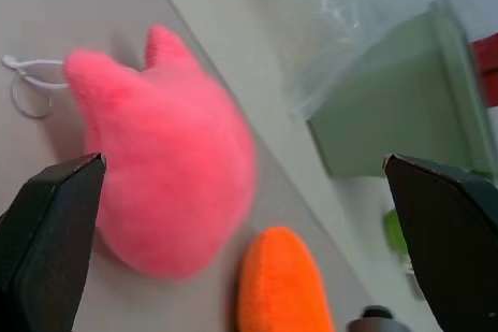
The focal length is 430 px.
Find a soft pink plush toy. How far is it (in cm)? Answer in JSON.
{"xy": [171, 158], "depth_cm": 14.6}
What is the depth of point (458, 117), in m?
0.364
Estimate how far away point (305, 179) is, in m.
0.385
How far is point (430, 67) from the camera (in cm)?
35.9
